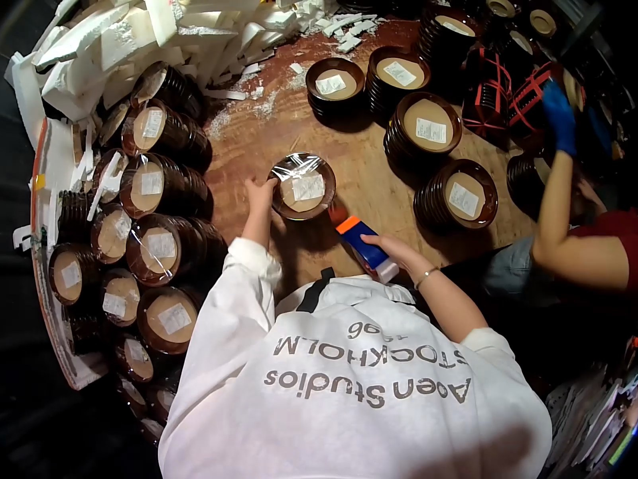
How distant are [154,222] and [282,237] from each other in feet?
1.065

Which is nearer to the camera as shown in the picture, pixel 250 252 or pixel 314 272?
pixel 250 252

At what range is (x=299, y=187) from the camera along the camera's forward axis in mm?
537

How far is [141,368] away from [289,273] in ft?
1.652

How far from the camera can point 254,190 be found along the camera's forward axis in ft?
1.491

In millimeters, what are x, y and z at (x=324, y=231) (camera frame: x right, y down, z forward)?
(15, -19, 622)

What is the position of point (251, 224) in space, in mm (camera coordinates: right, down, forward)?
(-118, -26, 420)

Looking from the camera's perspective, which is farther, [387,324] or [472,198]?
[472,198]

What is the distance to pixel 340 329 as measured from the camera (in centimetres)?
27.9

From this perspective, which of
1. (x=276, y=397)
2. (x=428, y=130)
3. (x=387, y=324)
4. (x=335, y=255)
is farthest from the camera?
(x=335, y=255)

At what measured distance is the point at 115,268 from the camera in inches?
16.81

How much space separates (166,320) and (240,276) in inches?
9.87

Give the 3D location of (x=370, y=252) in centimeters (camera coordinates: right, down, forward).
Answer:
(10.6, 2.6, 50.1)

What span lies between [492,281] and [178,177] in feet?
3.103

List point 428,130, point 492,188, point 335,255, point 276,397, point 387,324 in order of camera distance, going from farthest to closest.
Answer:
point 335,255, point 428,130, point 492,188, point 387,324, point 276,397

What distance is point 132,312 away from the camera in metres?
0.440

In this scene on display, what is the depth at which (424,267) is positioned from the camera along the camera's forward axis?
0.411m

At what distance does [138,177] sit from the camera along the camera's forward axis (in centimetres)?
43.1

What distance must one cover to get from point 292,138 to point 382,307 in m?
0.507

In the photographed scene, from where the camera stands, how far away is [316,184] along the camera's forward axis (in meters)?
0.530

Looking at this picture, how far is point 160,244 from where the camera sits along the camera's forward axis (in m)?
0.433

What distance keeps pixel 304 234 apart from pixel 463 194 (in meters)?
0.396

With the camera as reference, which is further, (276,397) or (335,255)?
(335,255)
